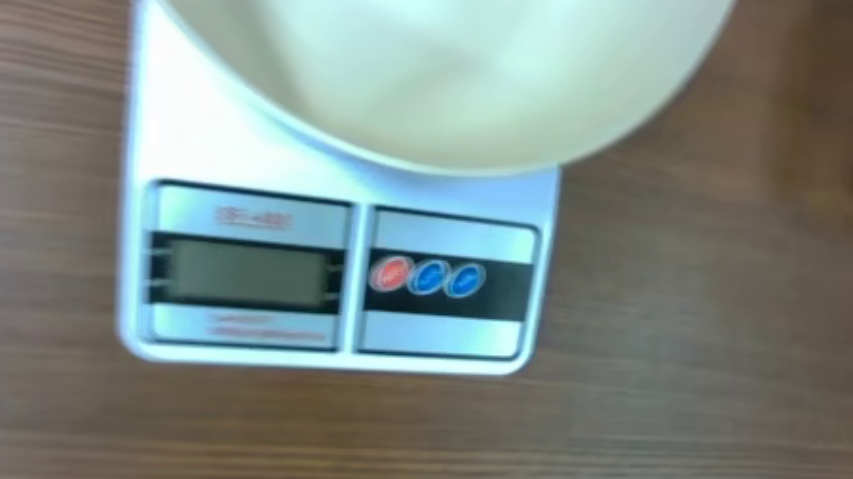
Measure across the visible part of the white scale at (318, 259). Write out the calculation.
Actual size ≈ 15.3 cm
Opposite edges: (125, 180), (555, 212)
Apparent size = √((555 - 125)² + (212 - 180)²) = 431 px
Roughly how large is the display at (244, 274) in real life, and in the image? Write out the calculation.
Actual size ≈ 5.2 cm
Opposite edges: (171, 268), (326, 282)
Apparent size = √((326 - 171)² + (282 - 268)²) = 156 px
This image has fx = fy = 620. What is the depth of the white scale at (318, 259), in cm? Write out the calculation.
Depth = focal length × actual size / apparent size = 620 × 15.3 / 431 = 22.0 cm
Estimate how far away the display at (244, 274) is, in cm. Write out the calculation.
Depth = focal length × actual size / apparent size = 620 × 5.2 / 156 = 20.7 cm
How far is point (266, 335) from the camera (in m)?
0.221
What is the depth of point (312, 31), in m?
0.196
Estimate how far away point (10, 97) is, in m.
0.203
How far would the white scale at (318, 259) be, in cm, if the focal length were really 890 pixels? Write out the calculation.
Depth = focal length × actual size / apparent size = 890 × 15.3 / 431 = 31.6 cm
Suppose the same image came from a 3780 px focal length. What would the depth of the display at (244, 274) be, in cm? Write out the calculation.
Depth = focal length × actual size / apparent size = 3780 × 5.2 / 156 = 126.0 cm
